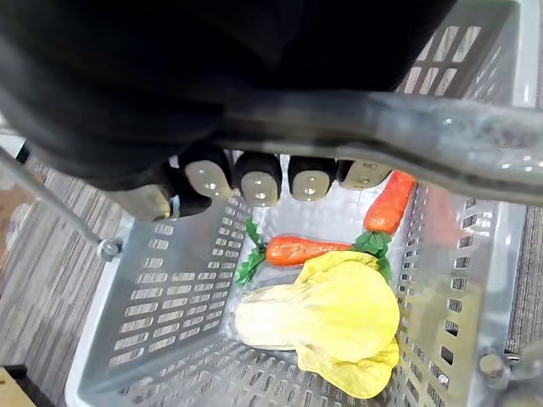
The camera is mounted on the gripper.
Judging from the image, how far is the carrot seen at x=305, y=249 from point x=372, y=261? Give it in centimetres. Answer: roughly 8.3cm
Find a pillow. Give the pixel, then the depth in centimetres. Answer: no pillow in view
